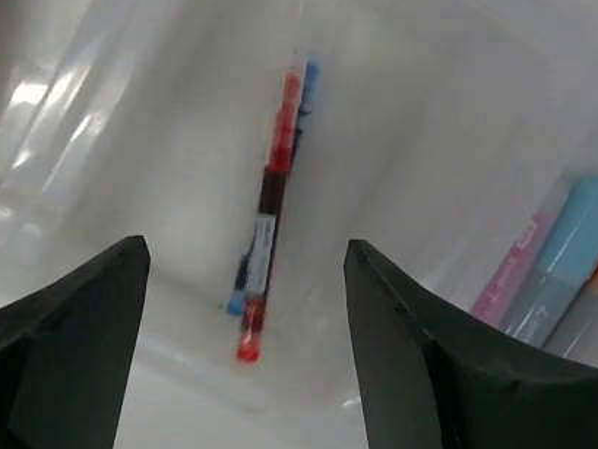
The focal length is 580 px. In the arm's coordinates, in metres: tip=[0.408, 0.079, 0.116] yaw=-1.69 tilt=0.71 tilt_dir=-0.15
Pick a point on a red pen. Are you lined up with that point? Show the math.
Red pen: at (284, 135)
Going straight down, the gripper lands at: (248, 184)
Gap right in the image ≈ 0.015 m
Gap up in the image ≈ 0.021 m
Image right, in the arm's axes = (cos(yaw), sin(yaw)) = (cos(-1.69), sin(-1.69)) = (-0.119, -0.993)
Image up, in the arm's axes = (-sin(yaw), cos(yaw)) = (0.993, -0.119)
Move = gap right × image right + gap up × image up = 0.015 × (-0.119, -0.993) + 0.021 × (0.993, -0.119) = (0.019, -0.017) m
Target = tip + move = (0.408, 0.079) + (0.019, -0.017) = (0.427, 0.062) m
Distance to move = √(0.019² + (-0.017)²) = 0.025 m
Lined up (within 0.02 m)? 0.025 ≥ 0.02, so no
